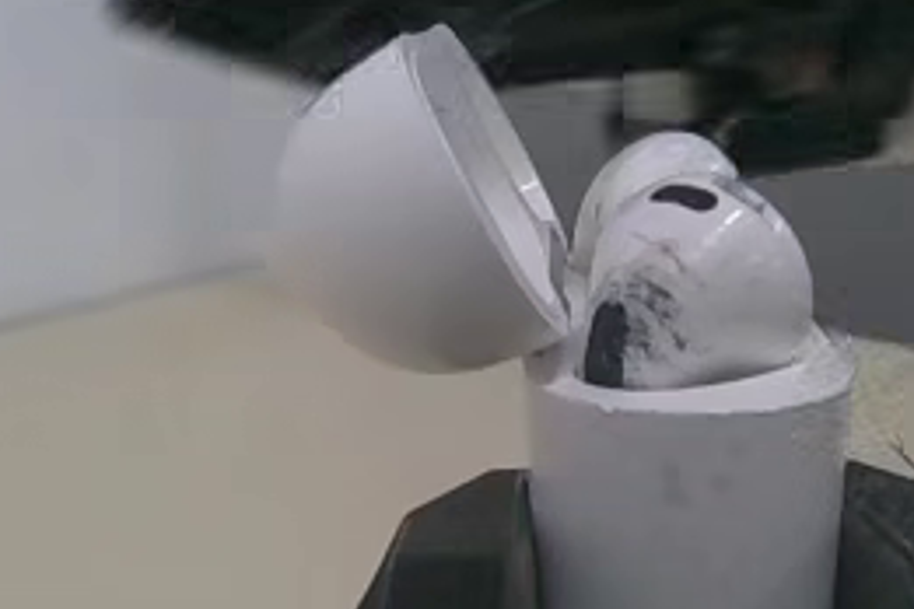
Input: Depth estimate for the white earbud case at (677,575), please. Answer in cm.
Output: 8.2cm.
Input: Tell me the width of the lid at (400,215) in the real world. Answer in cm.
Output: 1.8cm.
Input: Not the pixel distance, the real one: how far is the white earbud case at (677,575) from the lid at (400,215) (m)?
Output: 0.027m.
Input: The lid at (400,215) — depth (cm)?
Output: 8.3cm.
